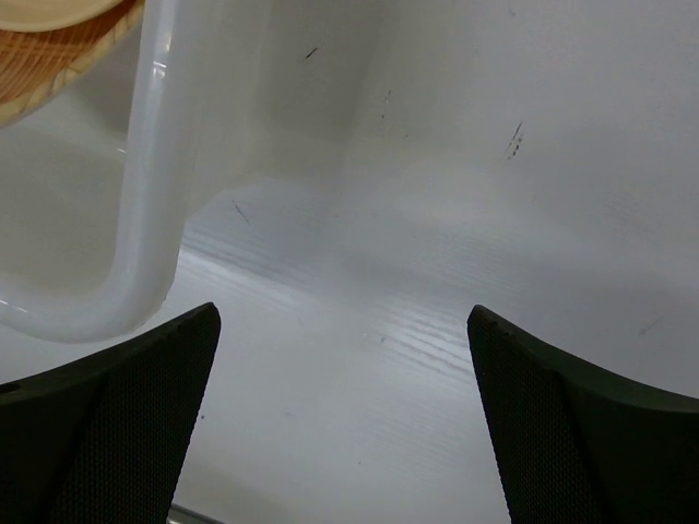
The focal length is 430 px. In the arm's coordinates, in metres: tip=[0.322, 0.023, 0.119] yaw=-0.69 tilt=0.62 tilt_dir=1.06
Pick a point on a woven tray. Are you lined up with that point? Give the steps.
Woven tray: at (54, 66)
Where the gripper would land, going straight down: (374, 244)
Gap right in the picture ≈ -0.141 m
Gap up in the picture ≈ 0.092 m
Picture right, in the arm's axes = (cos(yaw), sin(yaw)) = (cos(-0.69), sin(-0.69)) = (0.771, -0.637)
Picture up, in the arm's axes = (-sin(yaw), cos(yaw)) = (0.637, 0.771)
Move = gap right × picture right + gap up × picture up = -0.141 × (0.771, -0.637) + 0.092 × (0.637, 0.771) = (-0.050, 0.161) m
New position = tip + move = (0.322, 0.023) + (-0.050, 0.161) = (0.272, 0.184) m
Length of the move = √((-0.050)² + 0.161²) = 0.169 m
Lined up (within 0.02 m)? 0.169 ≥ 0.02, so no
